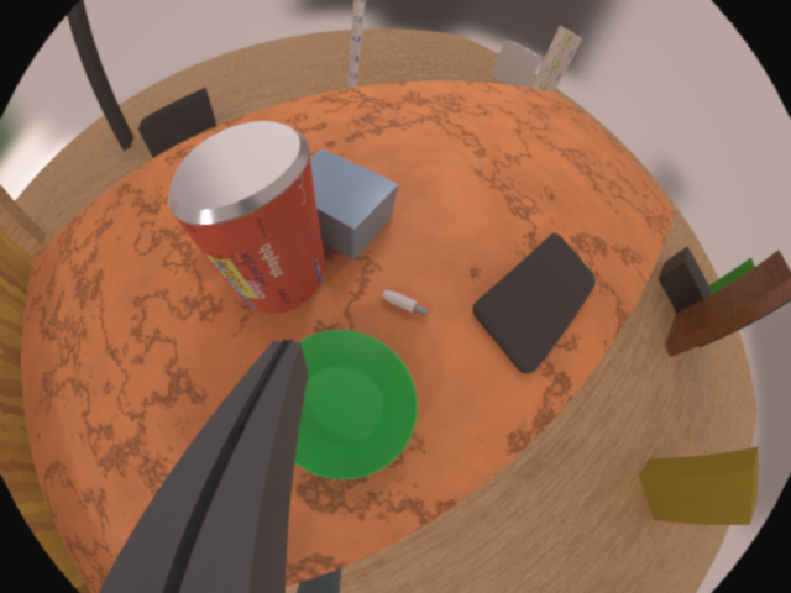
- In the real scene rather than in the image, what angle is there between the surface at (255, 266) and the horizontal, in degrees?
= 90
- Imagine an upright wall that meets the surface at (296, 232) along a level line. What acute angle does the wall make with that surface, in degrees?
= 0
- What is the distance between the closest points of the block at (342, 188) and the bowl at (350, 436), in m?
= 0.064
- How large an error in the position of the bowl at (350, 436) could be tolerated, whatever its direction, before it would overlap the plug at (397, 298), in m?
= 0.039
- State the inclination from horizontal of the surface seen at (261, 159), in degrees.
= 0
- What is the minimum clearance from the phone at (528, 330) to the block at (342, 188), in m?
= 0.098
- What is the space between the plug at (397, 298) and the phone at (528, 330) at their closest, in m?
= 0.036
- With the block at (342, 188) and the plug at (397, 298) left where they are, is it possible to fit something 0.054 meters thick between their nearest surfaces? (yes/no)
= No
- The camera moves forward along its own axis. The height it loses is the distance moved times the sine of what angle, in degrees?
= 65
